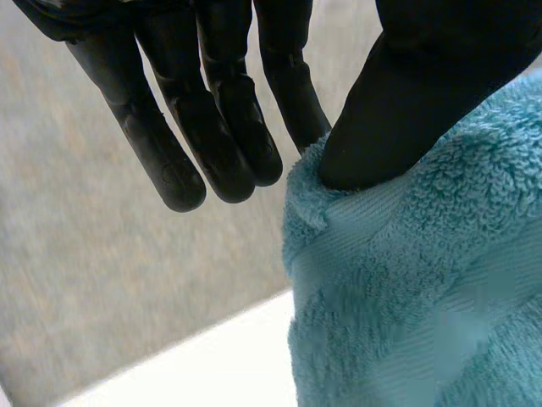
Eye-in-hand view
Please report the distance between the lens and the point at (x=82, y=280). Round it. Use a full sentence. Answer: From where the picture was taken, the point at (x=82, y=280) is about 61 cm away.
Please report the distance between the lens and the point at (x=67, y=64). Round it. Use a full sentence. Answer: From where the picture was taken, the point at (x=67, y=64) is about 58 cm away.
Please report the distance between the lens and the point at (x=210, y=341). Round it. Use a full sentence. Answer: From where the picture was taken, the point at (x=210, y=341) is about 64 cm away.
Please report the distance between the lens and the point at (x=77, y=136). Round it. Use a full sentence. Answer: From where the picture was taken, the point at (x=77, y=136) is about 59 cm away.
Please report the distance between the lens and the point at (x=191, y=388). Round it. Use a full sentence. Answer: From where the picture was taken, the point at (x=191, y=388) is about 52 cm away.
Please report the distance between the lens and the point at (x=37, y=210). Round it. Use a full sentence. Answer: From where the picture was taken, the point at (x=37, y=210) is about 58 cm away.
